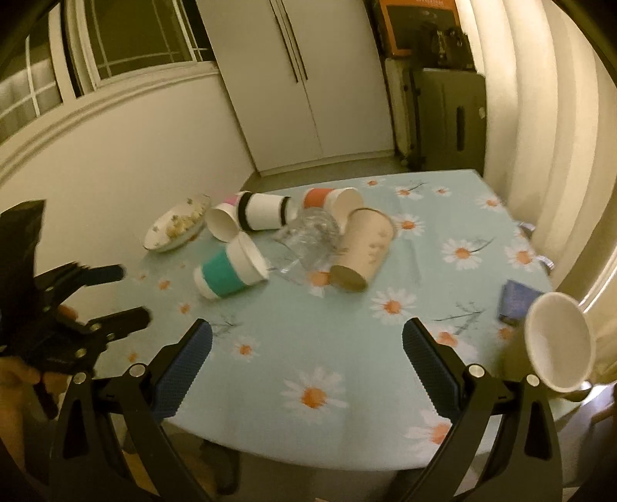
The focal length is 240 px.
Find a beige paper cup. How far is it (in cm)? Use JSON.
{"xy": [371, 231], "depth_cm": 26.9}
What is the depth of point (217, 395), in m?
0.23
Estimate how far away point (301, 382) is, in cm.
22.0
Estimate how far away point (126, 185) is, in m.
0.67
